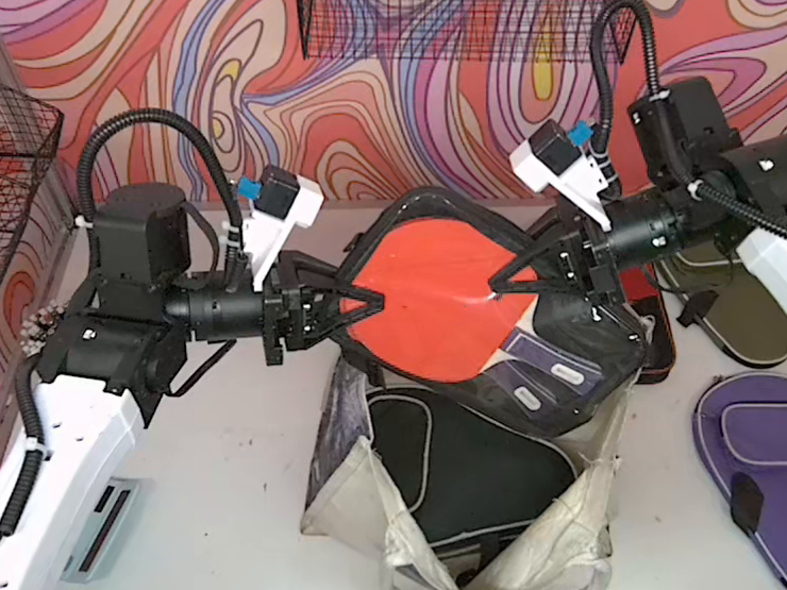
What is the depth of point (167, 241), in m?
0.574
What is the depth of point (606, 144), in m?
0.599
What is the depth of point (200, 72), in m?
1.084
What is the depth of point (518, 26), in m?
1.037
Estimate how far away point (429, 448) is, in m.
0.871
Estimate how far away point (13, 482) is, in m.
0.463
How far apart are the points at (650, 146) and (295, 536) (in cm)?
57.9
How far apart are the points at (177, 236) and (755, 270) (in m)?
0.417
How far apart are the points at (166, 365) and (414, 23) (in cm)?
64.8
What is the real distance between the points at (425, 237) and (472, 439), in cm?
35.2
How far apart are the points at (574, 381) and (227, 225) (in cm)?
34.1
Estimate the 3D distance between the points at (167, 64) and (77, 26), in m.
0.121
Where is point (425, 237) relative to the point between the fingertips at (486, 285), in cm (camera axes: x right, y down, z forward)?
-5.3, -3.9, -3.8
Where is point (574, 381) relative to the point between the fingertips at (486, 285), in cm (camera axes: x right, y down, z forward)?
8.5, 8.8, 4.1
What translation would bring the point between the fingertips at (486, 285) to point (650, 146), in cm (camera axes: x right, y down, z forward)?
12.5, -11.1, -5.1
